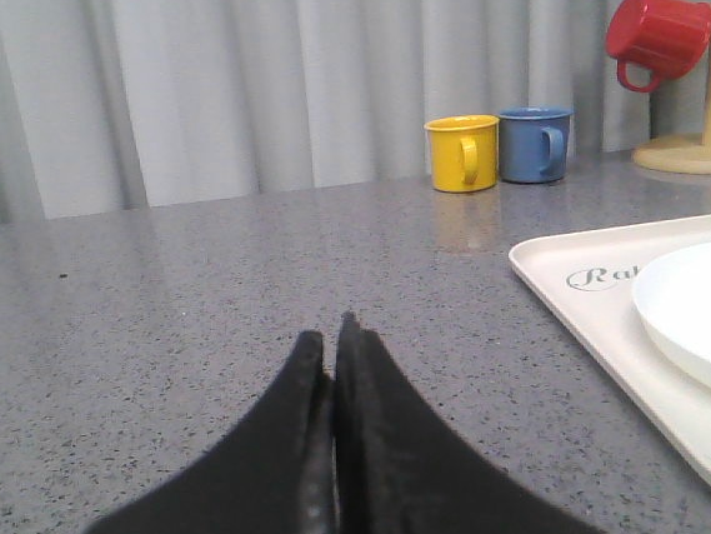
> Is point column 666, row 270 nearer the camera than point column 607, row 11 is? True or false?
true
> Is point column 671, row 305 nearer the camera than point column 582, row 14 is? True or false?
true
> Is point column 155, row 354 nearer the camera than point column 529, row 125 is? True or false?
true
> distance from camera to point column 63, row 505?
about 25.2 centimeters
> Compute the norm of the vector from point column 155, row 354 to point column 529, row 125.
about 43.3 centimeters
